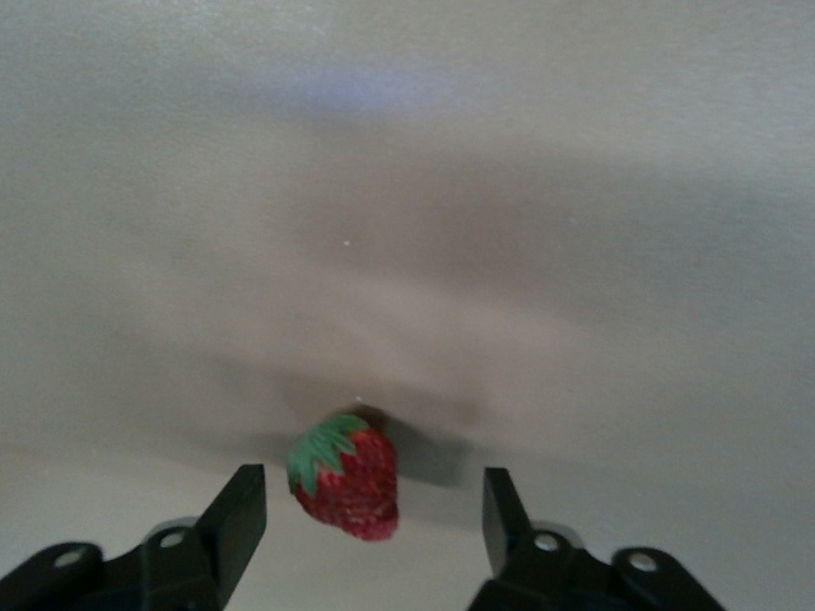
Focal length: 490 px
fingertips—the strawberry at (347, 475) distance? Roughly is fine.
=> Approximately 0.03 metres.
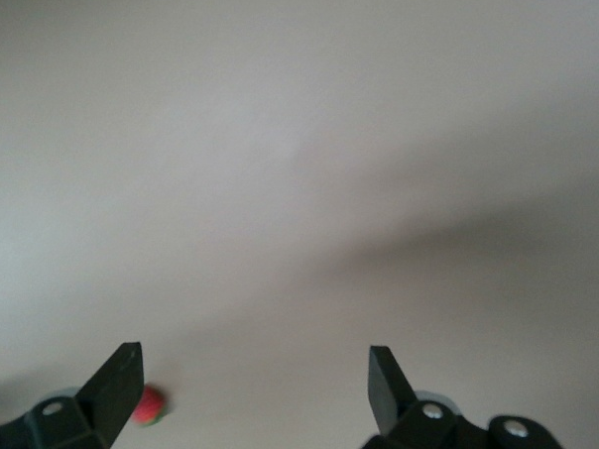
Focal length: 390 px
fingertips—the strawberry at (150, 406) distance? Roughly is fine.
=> Approximately 0.30 metres.
